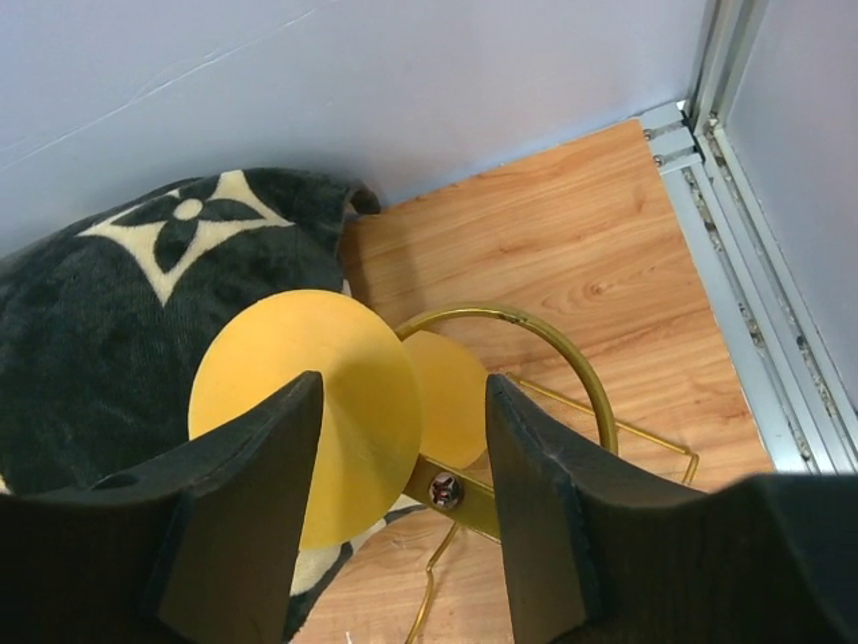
Query: Is the pillow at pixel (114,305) on the gripper's right or left side?
Result: left
Query: Would the hand remain short of the pillow following a 10 in forward move along its axis? (yes/no)
Result: No
